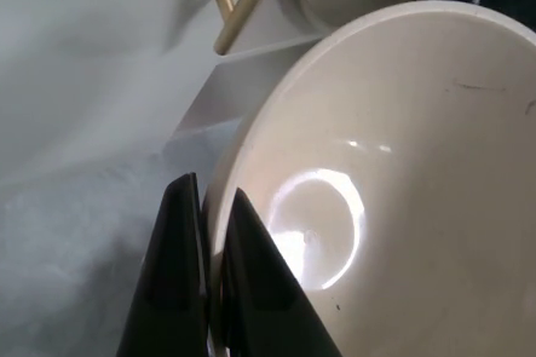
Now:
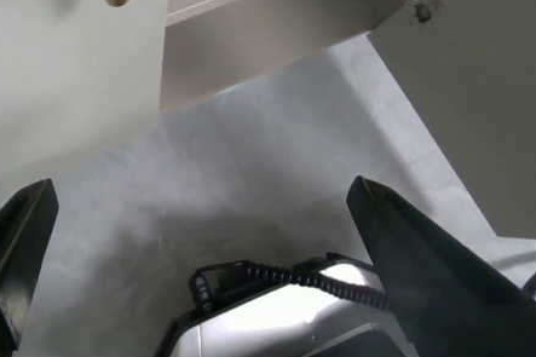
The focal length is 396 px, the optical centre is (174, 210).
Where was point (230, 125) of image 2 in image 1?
[218, 155]
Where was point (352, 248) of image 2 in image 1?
hidden
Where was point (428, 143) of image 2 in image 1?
hidden
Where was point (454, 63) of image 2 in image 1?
hidden
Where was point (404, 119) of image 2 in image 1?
hidden
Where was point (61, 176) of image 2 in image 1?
[65, 187]
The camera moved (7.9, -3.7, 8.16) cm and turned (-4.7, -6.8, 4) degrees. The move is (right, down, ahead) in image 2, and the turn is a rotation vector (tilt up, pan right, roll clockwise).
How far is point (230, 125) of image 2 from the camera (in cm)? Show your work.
In image 1: (218, 155)
Lens distortion: small
With the camera's turn undone = (218, 155) rotated by (4.7, 6.8, -4) degrees = (262, 115)
Parallax in x = 262 - 230 = 32 px
Pixels from centre = 262 - 174 = 88 px
Depth = (focal length × move right - pixels from centre × move ahead) / parallax = (396 × 7.9 - 88 × 8.16) / 32 = (3128.4 - 718.08) / 32 = 2410.32 / 32 = 75.3 cm
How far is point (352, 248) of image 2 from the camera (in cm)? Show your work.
In image 1: hidden, so can't triangulate
Estimated depth ≈ 75.5 cm
